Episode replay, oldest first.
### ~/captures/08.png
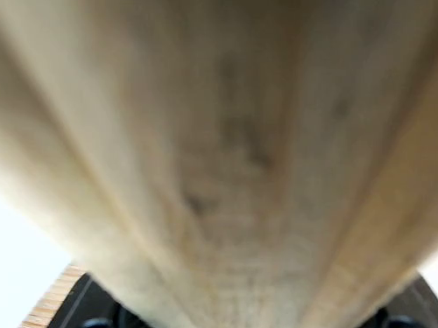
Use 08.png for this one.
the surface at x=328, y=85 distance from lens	1.5 in.
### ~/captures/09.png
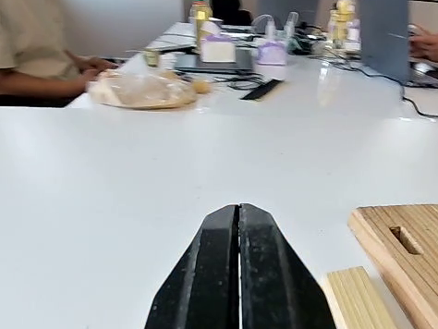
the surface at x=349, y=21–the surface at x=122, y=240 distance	43.3 in.
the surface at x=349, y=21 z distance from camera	40.4 in.
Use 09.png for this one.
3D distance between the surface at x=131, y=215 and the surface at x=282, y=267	10.0 in.
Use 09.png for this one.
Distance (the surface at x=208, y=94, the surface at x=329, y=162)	14.2 in.
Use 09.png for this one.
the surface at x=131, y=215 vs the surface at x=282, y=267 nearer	The surface at x=282, y=267.
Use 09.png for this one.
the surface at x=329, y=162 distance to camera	15.8 in.
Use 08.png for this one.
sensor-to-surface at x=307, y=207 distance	1.7 in.
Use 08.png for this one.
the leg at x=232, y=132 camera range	1.6 in.
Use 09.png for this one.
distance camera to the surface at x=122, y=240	10.2 in.
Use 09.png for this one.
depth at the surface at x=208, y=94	26.3 in.
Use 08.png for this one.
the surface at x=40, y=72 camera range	2.0 in.
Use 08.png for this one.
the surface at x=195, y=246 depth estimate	1.9 in.
